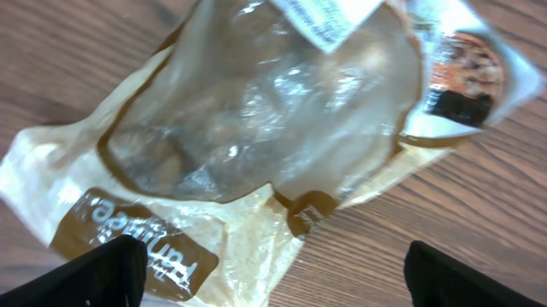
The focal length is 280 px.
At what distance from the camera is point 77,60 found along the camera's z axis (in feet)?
0.431

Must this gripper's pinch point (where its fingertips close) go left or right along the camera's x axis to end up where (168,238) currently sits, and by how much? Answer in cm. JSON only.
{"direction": "left", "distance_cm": 5.0}

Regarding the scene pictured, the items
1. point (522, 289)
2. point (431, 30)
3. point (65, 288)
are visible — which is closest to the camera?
point (65, 288)

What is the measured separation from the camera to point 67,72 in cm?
13.3

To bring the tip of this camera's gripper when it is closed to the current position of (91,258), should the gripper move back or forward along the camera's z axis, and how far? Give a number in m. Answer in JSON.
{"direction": "back", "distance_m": 0.022}

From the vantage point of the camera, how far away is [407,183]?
0.171 metres

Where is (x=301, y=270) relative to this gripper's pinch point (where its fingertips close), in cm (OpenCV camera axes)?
(1.9, 4.4, 9.0)

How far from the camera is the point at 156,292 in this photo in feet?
0.467

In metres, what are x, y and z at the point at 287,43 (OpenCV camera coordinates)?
(0.006, -0.052, 0.128)

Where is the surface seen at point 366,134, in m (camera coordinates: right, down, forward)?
(0.044, -0.010, 0.134)

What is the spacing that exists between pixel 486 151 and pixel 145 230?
0.199m

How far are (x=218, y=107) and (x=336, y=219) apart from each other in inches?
3.93

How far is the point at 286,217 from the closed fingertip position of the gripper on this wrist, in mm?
40

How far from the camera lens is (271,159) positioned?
0.452 ft

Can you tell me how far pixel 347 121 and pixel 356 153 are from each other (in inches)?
0.65

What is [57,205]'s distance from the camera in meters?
0.127

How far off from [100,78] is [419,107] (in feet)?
0.508

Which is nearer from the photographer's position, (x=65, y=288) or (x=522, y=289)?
(x=65, y=288)

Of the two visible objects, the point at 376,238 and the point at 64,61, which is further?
the point at 376,238

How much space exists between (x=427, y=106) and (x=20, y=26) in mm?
191

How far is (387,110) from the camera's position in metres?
0.131

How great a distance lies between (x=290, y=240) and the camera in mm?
140

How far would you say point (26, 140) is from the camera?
0.129 metres

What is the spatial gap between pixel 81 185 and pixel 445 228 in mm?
214

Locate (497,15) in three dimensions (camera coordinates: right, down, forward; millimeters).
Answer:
(116, -73, 143)

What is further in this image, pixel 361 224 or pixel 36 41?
pixel 361 224

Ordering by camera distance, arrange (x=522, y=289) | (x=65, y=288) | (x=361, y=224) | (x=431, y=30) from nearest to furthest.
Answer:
(x=65, y=288) < (x=431, y=30) < (x=361, y=224) < (x=522, y=289)
